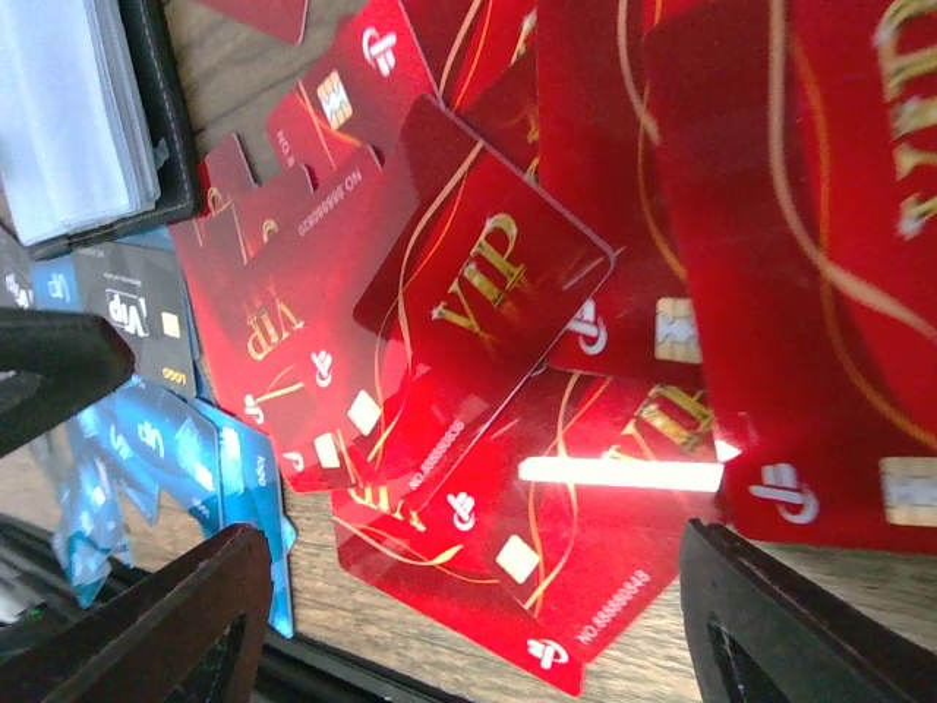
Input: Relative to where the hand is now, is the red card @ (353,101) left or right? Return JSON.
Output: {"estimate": "left"}
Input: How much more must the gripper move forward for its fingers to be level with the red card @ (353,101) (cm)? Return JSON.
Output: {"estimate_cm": 6.9}
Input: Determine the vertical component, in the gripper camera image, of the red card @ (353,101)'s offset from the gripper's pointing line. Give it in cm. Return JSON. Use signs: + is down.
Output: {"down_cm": -6.8}
